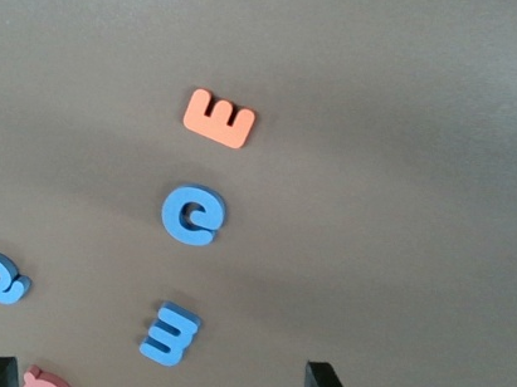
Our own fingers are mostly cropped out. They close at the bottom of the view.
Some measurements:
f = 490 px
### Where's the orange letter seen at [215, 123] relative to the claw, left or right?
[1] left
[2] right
[2] right

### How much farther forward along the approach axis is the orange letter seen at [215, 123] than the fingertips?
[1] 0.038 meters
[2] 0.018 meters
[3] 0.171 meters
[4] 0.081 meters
[4] 0.081 meters

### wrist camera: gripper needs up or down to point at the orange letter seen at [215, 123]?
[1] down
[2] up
[2] up

